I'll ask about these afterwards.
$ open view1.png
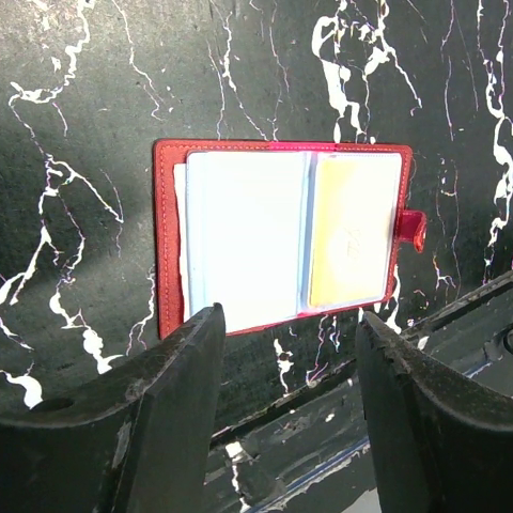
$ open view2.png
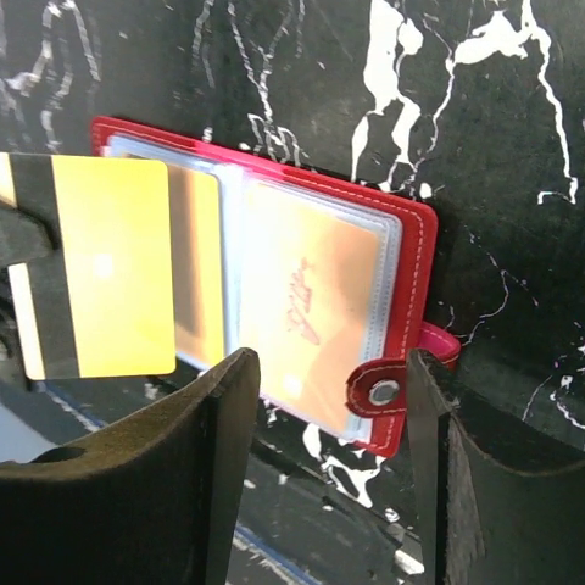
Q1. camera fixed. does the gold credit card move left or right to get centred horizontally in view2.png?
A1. Right

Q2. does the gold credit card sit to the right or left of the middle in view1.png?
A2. Right

